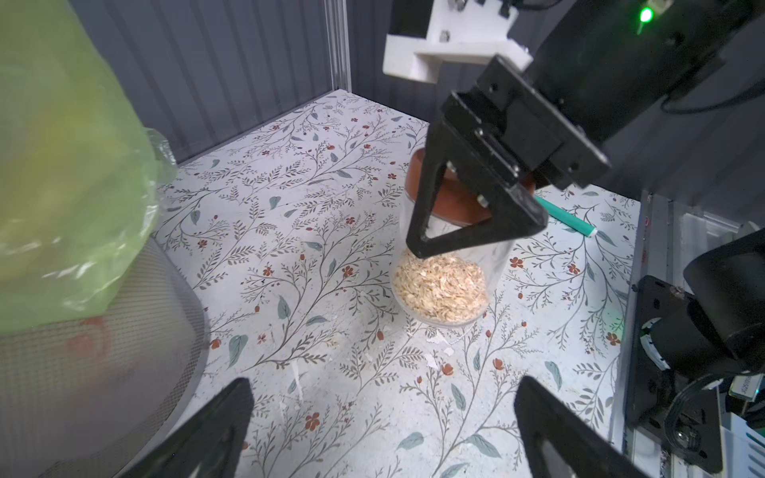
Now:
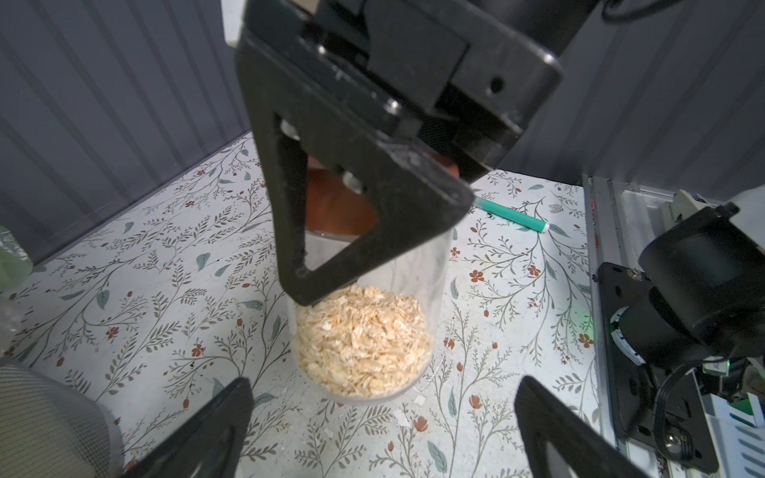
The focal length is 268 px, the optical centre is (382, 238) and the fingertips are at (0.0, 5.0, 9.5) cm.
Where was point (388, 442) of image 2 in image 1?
[417, 376]
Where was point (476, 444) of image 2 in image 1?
[494, 397]
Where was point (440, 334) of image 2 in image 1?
[490, 297]
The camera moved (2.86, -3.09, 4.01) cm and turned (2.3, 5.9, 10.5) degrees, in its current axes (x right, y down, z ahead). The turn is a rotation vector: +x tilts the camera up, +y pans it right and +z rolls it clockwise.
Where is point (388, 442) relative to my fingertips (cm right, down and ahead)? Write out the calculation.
In image 1: (417, 376)
Lens distortion: small
Corrected for the turn = (417, 376) rotated by (-2.3, -5.9, -10.5) degrees = (415, 382)
Parallax in y = 382 - 442 = -60 px
Pixels from centre = 382 - 238 = 144 px
Depth = (focal length * move down - pixels from centre * move ahead) / parallax = (268 * (-3.09) - 144 * 4.01) / (-60) = (-828.12 - 577.44) / (-60) = -1405.56 / (-60) = 23.4 cm
Right of the camera: about 0.6 cm
Down from the camera: about 16.7 cm
From the fingertips = (right, down, depth) - fingertips = (0.6, 16.7, 23.4) - (0.0, 5.0, 9.5) = (0.6, 11.7, 13.9) cm
Between the fingers? no
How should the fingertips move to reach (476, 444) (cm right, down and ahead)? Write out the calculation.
In image 1: (494, 397)
Lens distortion: small
Corrected for the turn = (494, 397) rotated by (-2.3, -5.9, -10.5) degrees = (492, 384)
Parallax in y = 384 - 444 = -60 px
Pixels from centre = 384 - 238 = 146 px
Depth = (focal length * move down - pixels from centre * move ahead) / parallax = (268 * (-3.09) - 146 * 4.01) / (-60) = (-828.12 - 585.46) / (-60) = -1413.58 / (-60) = 23.6 cm
Right of the camera: about 8.3 cm
Down from the camera: about 17.1 cm
From the fingertips = (right, down, depth) - fingertips = (8.3, 17.1, 23.6) - (0.0, 5.0, 9.5) = (8.3, 12.1, 14.1) cm
Between the fingers? no
